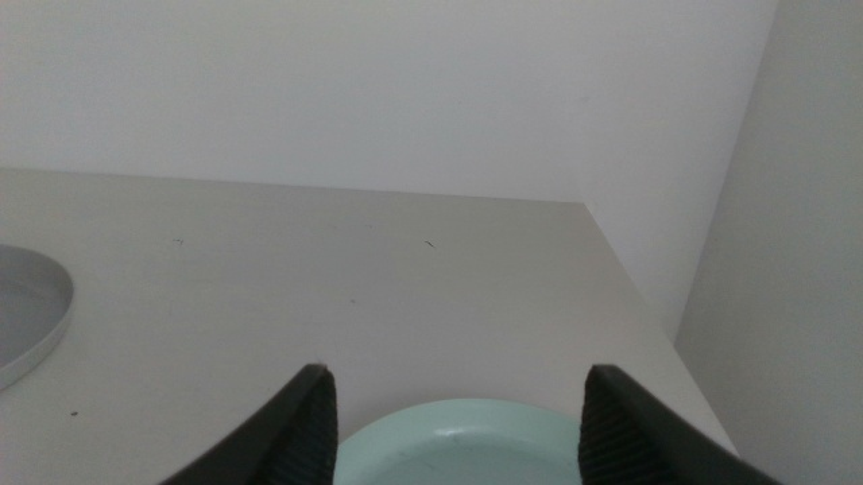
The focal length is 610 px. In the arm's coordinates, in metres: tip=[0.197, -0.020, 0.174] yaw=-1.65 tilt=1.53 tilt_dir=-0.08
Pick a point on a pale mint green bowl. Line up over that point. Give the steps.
Pale mint green bowl: pixel (460, 442)
Going straight down, the gripper lands: below the image
Offset right in the image ≈ 0.015 m
Offset up in the image ≈ 0.166 m
Image right, in the arm's axes = (cos(yaw), sin(yaw)) = (cos(-1.65), sin(-1.65)) = (-0.079, -0.997)
Image up, in the arm's axes = (-sin(yaw), cos(yaw)) = (0.997, -0.079)
Move = offset right × image right + offset up × image up = 0.015 × (-0.079, -0.997) + 0.166 × (0.997, -0.079) = (0.164, -0.028) m
Goal = tip + move = (0.197, -0.020) + (0.164, -0.028) = (0.361, -0.048) m
Length of the move = √(0.164² + (-0.028)²) = 0.166 m
Lined up to begin with (within 0.02 m)? 0.166 ≥ 0.02, so no
